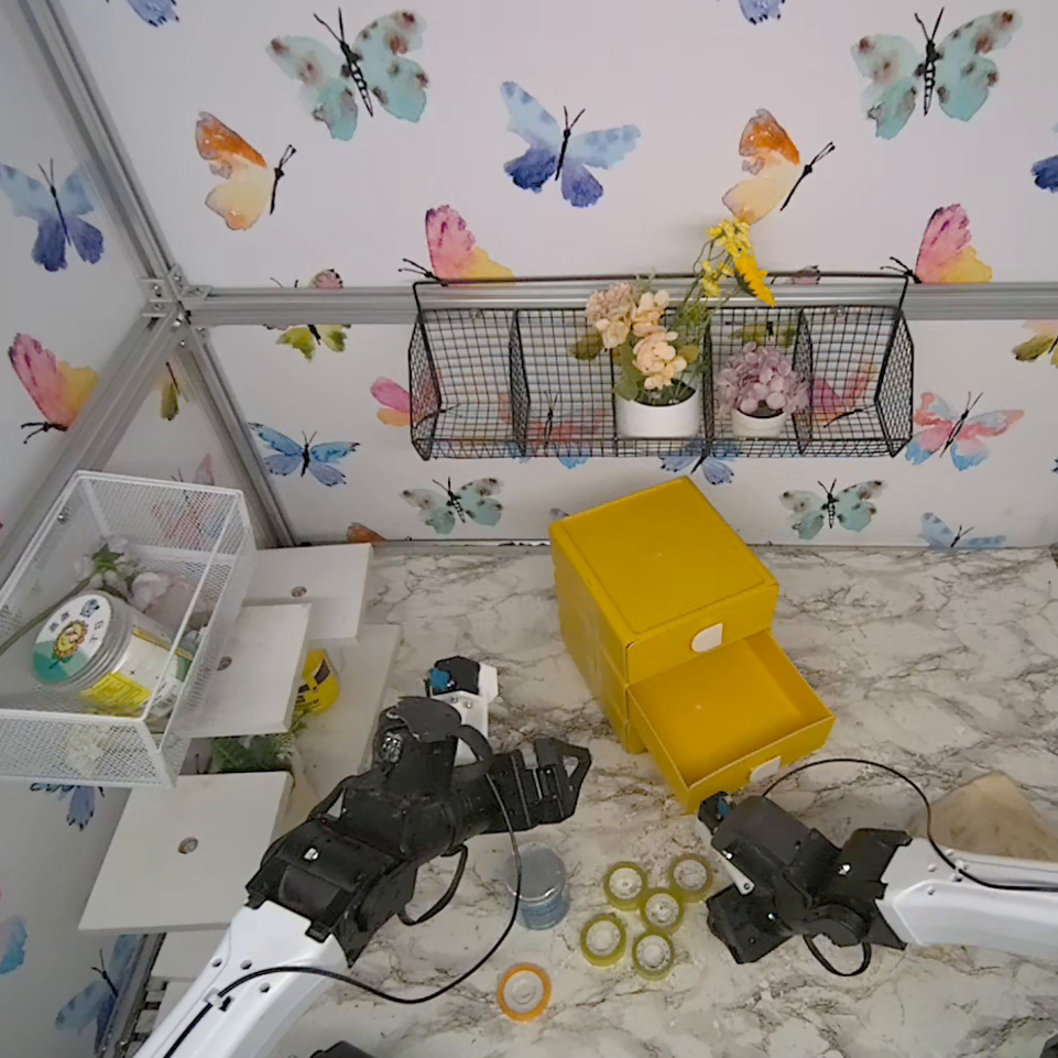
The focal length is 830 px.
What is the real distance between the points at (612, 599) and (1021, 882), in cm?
48.5
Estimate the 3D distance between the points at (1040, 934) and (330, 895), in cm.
43.9
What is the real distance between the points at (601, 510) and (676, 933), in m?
0.478
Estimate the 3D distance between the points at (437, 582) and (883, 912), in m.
0.812
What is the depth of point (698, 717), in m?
0.964
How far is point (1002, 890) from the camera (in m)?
0.523
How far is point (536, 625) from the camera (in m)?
1.146
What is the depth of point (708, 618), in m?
0.874
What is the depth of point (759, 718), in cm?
98.8
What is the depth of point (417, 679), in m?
1.091
